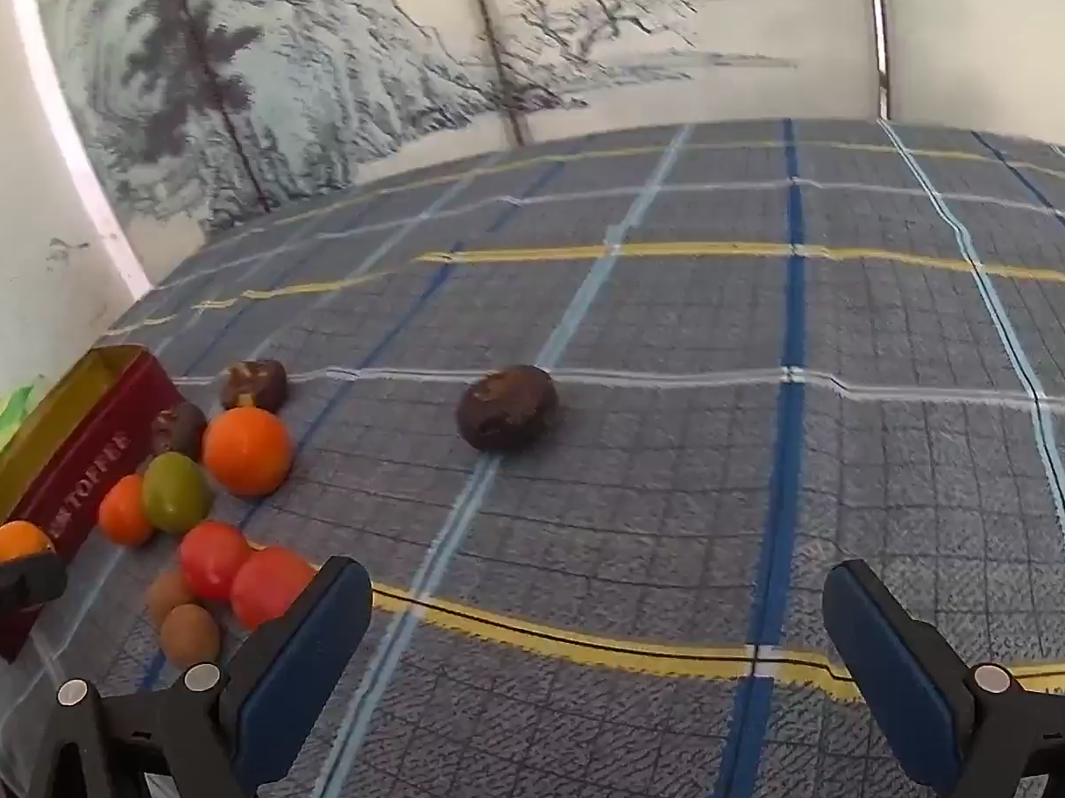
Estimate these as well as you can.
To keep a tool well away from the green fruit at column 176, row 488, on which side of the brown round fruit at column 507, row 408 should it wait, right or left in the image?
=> right
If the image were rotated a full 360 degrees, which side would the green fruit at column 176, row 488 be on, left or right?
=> left
